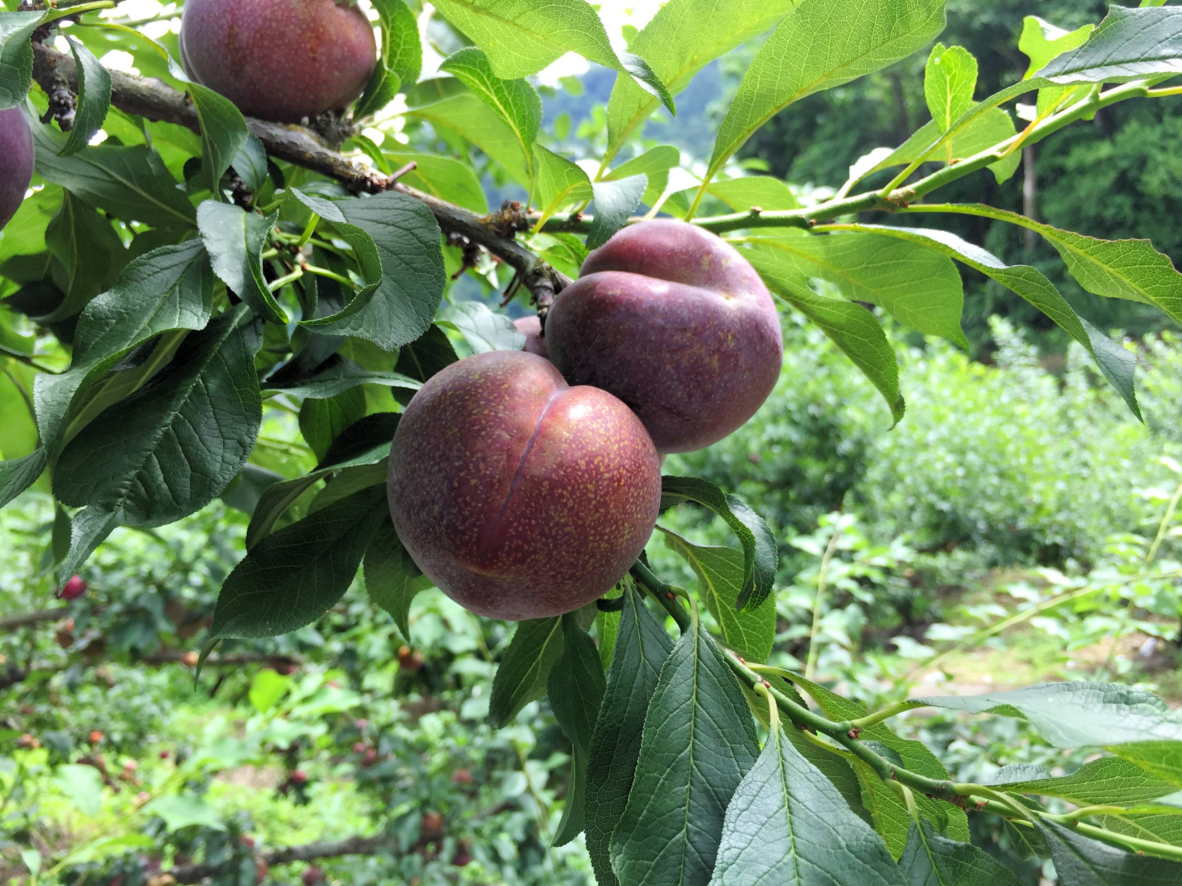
Between the tree branch near (303, 156) and the plum with yellow speckles near (520, 486), which is further from where the shot was taken?

The tree branch.

How far off is the cluster of plum from whoever took this picture (centimeters)? A rough figure will do.

22 centimetres.

To grasp the plum with yellow speckles near (520, 486), what opening width is needed (centimeters)? A rough figure will do.

6 centimetres.

Can u tell how long the cluster of plum is
I need it in centimeters. A rough figure will do.

9 centimetres.

